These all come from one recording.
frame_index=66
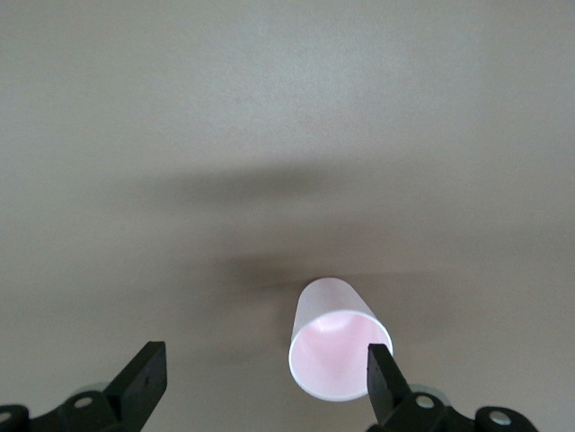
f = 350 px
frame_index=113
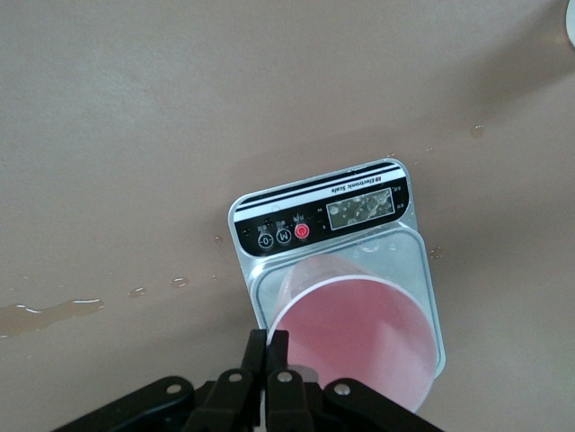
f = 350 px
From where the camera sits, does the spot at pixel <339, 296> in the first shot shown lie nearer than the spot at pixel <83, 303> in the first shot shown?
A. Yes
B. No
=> A
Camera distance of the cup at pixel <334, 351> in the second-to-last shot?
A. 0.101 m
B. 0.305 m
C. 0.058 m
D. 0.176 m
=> B
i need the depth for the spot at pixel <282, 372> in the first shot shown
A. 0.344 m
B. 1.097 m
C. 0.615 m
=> A
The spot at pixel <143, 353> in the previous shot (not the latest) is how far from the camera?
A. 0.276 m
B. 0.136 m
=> B
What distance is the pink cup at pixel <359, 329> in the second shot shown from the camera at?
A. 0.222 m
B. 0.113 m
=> A
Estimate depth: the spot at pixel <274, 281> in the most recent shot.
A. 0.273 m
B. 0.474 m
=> A
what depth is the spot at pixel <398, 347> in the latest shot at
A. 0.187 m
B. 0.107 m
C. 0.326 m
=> A
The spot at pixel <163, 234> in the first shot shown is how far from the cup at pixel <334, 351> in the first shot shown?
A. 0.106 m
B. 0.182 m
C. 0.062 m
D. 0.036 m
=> B
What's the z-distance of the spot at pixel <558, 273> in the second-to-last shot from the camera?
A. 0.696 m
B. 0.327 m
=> B
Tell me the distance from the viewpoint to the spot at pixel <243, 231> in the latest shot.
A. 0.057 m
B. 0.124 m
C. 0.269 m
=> C
